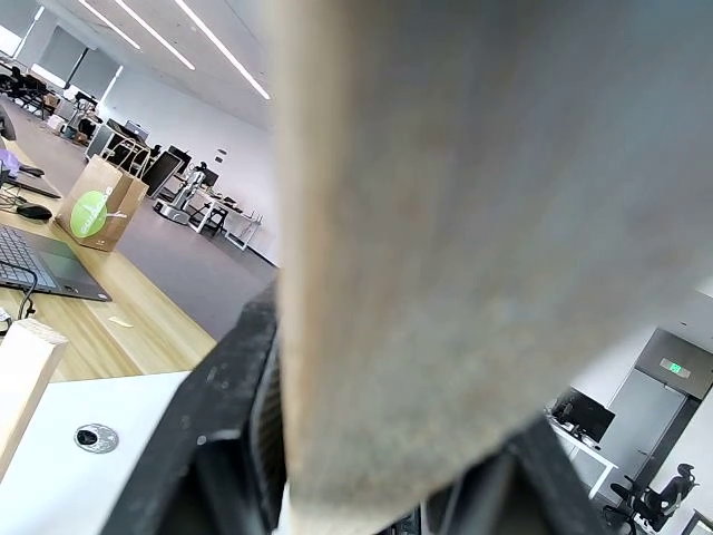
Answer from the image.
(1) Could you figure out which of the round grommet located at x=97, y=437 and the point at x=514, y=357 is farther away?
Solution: the round grommet located at x=97, y=437
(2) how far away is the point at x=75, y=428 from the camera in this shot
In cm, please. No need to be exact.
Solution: 48 cm
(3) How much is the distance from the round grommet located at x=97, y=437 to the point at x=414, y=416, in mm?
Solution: 607 mm
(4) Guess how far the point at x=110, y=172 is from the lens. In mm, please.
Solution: 1111 mm
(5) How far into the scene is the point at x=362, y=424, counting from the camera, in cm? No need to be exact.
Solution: 5 cm
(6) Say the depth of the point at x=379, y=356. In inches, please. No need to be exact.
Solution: 2 in
